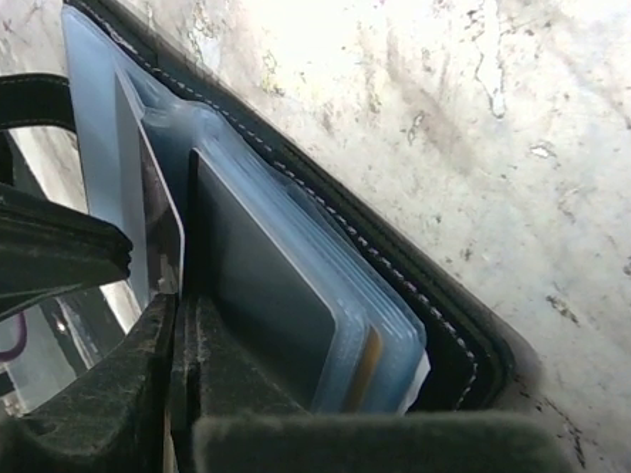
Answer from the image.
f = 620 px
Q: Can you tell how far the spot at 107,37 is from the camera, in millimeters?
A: 150 millimeters
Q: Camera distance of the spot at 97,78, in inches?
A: 6.3 inches
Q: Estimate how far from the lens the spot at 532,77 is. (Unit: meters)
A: 0.080 meters
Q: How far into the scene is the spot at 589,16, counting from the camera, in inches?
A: 2.8 inches
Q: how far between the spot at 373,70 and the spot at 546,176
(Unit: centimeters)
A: 3.1 centimeters
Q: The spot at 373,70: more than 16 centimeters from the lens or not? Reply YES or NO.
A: NO
